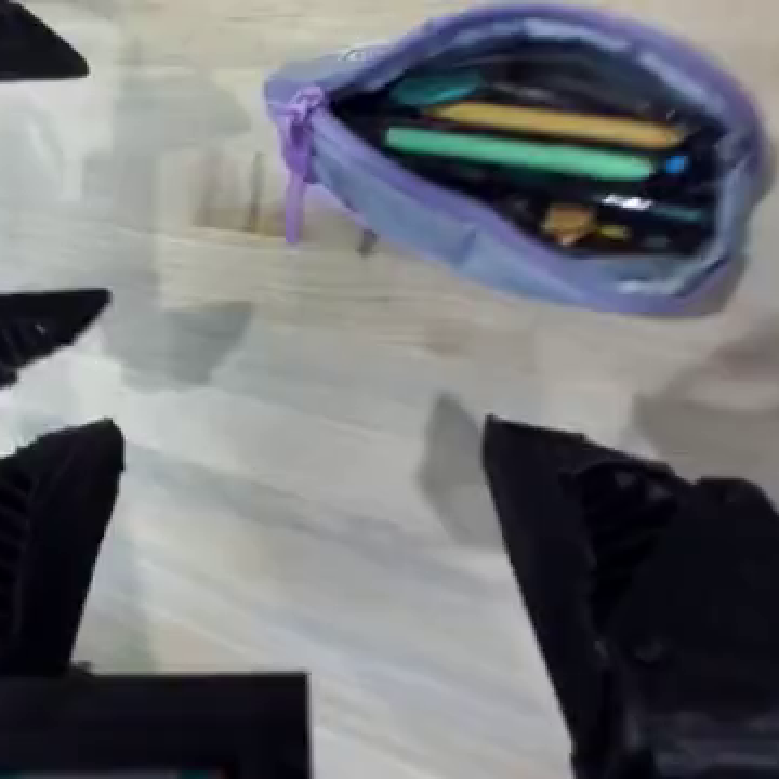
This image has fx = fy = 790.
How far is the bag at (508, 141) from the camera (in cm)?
31.9
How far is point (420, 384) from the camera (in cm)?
39.9
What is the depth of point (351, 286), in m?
0.417
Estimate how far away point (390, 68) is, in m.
0.309
